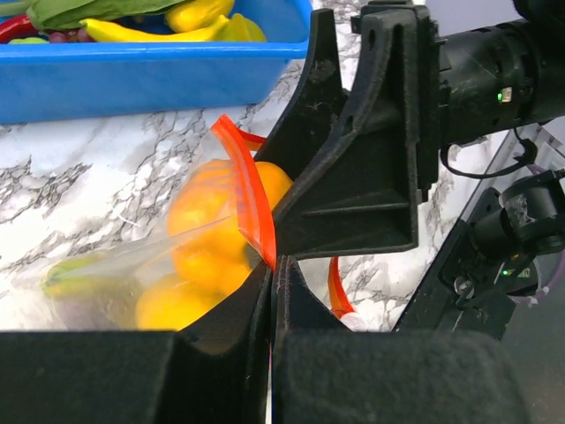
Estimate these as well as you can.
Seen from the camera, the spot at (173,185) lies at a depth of 43.8 cm.
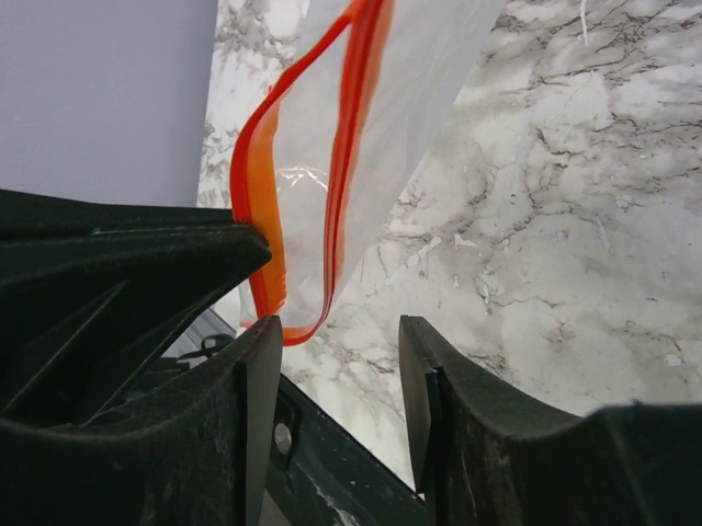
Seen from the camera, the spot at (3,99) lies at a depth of 56.2 cm.
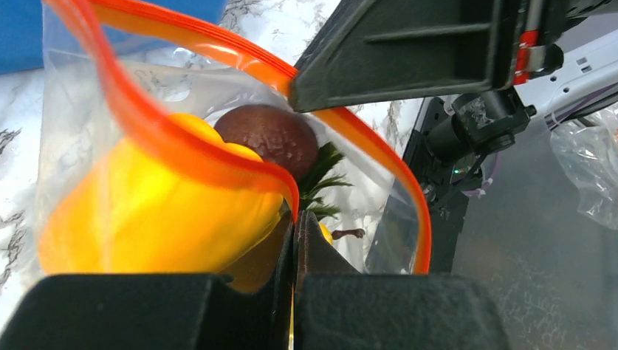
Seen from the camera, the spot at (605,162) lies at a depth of 62.6 cm.
